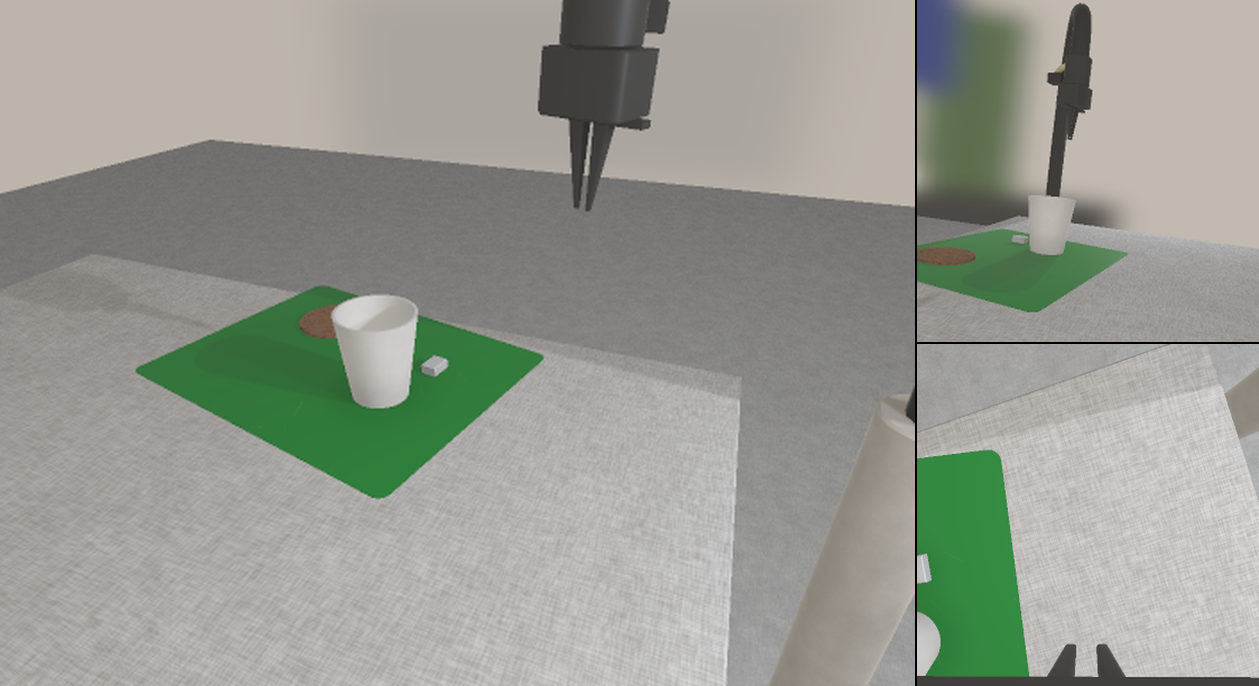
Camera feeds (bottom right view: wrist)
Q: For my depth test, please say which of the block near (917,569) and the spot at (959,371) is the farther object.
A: The spot at (959,371)
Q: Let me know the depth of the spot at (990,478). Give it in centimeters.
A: 33.7 cm
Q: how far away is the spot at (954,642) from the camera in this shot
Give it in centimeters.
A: 34.5 cm
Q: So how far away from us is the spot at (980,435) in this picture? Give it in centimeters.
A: 33.6 cm
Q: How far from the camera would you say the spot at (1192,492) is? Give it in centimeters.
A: 33.5 cm
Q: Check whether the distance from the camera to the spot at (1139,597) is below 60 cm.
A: Yes
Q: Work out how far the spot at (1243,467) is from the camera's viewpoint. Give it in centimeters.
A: 33.3 cm
